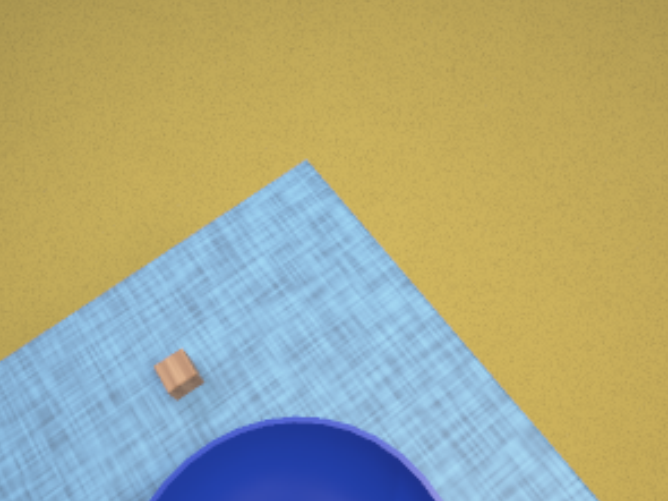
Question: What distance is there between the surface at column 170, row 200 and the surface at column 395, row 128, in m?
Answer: 0.48

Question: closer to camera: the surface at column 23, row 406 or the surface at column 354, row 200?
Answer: surface at column 23, row 406

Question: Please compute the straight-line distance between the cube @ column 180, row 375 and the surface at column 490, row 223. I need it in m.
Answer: 1.08

